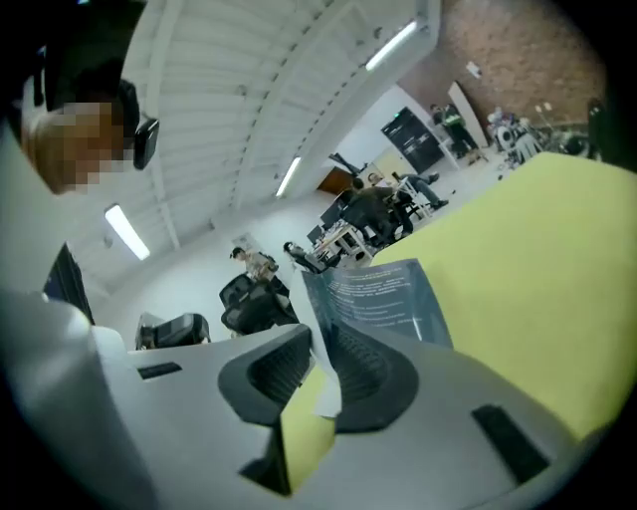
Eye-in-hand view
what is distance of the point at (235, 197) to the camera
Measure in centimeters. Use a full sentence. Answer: The depth of the point at (235, 197) is 299.2cm.
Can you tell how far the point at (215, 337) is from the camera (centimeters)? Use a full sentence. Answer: Looking through the camera, the point at (215, 337) is about 217.3cm away.
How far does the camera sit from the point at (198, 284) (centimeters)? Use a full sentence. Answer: The point at (198, 284) sits 238.5cm from the camera.
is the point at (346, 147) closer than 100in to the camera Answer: no
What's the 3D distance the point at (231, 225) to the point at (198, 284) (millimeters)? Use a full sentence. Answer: The distance separating the point at (231, 225) and the point at (198, 284) is roughly 1489mm.
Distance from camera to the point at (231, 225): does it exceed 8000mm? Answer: no
